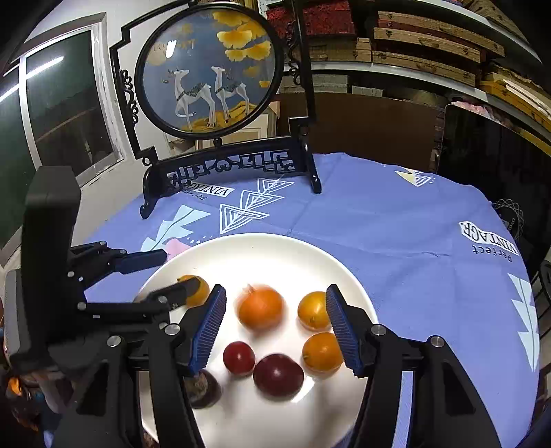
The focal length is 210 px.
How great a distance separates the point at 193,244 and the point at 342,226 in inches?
8.99

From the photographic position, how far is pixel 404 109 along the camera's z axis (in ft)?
2.361

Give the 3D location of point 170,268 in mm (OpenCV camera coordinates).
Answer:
(-129, 41, 233)

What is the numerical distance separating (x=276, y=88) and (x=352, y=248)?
0.310 m

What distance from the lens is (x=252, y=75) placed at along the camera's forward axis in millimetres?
309

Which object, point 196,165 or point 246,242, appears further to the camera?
point 196,165

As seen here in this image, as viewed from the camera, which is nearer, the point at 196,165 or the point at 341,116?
the point at 196,165

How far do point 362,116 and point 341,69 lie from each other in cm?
26.3

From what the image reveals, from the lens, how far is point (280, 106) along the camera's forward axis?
1.029 meters

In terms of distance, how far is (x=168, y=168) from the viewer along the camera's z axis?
415mm

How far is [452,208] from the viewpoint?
0.299 metres

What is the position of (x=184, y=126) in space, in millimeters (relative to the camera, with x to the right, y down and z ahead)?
(-188, -219, 363)

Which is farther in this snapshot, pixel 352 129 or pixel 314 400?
pixel 352 129

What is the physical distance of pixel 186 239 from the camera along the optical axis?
0.323 m

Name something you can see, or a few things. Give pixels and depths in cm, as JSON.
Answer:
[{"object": "blurred orange fruit", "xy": [261, 308], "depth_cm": 16.9}, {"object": "yellow fruit", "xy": [313, 310], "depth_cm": 17.0}, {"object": "black carved stand", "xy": [210, 69], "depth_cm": 29.3}]

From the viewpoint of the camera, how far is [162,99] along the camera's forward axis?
31.8cm

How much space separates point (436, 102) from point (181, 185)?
1.134 meters

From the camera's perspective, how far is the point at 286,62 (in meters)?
0.304
